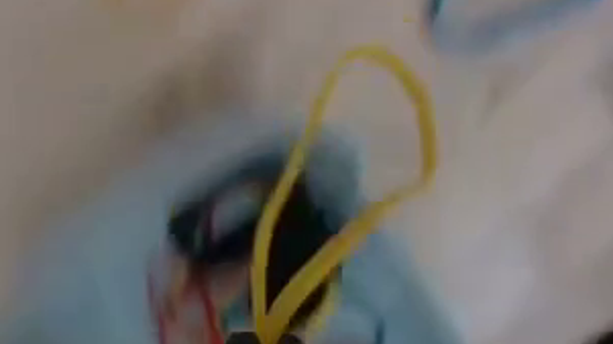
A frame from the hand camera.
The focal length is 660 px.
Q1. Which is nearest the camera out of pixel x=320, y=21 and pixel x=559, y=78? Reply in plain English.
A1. Pixel x=320, y=21 is closest.

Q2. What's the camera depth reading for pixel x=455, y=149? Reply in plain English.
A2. Its depth is about 28.2 cm.

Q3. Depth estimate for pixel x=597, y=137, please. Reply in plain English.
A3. 30.3 cm, roughly.

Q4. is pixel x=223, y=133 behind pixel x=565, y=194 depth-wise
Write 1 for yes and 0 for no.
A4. 0

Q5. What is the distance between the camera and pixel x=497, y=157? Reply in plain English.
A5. About 29.0 cm from the camera.

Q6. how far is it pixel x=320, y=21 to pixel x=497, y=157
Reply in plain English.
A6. roughly 9.7 cm

